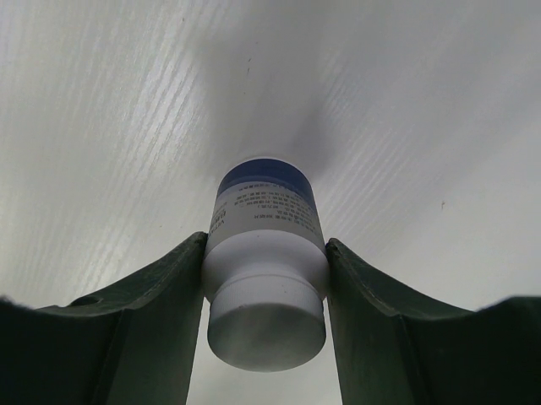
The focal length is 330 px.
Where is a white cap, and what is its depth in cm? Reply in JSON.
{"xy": [265, 326], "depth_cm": 10.2}
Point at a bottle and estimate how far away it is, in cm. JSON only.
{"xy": [265, 210], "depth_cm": 12.4}
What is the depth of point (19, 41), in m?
0.13
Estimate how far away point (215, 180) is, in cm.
17.2
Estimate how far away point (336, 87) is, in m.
0.15
